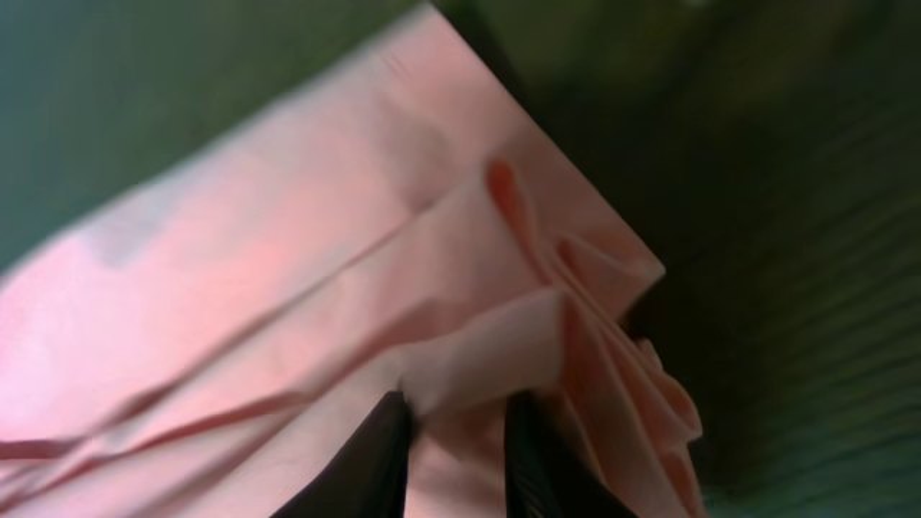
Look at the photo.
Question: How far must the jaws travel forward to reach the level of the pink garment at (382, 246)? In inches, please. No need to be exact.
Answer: 2 in

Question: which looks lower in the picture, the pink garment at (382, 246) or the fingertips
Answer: the fingertips

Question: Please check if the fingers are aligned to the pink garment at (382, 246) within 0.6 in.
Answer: no

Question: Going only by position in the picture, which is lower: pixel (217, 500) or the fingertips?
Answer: pixel (217, 500)

